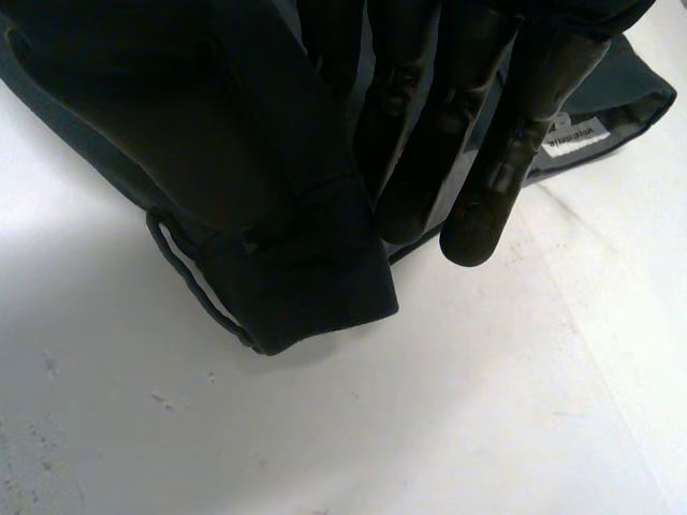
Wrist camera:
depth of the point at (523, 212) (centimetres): 23.9
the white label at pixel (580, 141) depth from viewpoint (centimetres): 27.9
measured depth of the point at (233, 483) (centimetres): 13.0
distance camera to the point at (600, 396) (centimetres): 21.5
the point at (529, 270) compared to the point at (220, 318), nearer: point at (220, 318)
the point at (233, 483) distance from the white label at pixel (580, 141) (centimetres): 28.4
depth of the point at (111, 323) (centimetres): 13.1
